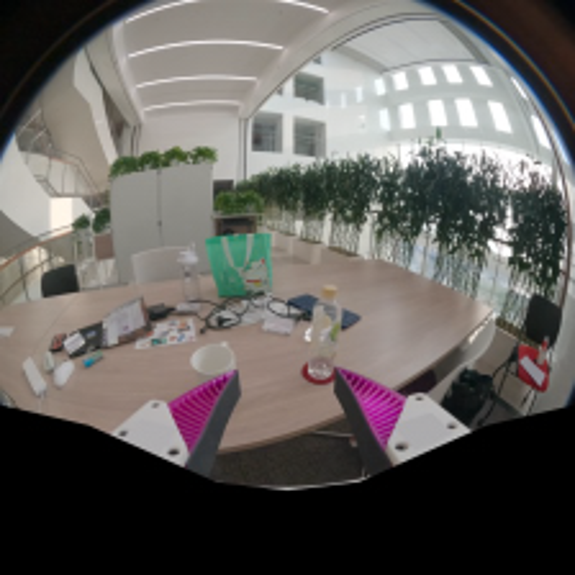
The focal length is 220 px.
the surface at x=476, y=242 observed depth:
1.54 m
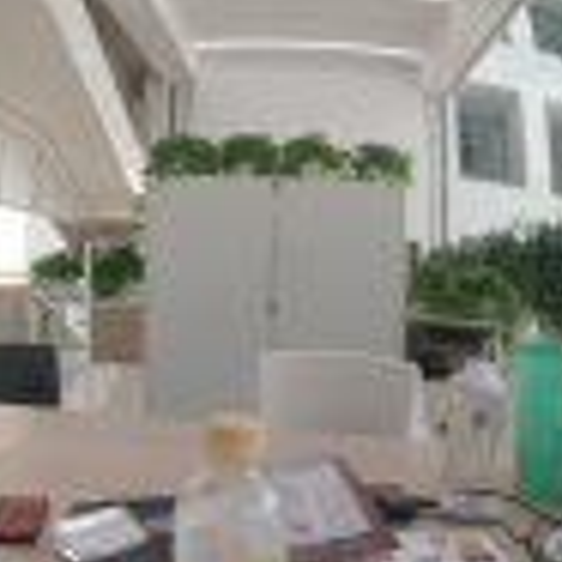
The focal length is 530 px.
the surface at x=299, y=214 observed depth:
3.19 m
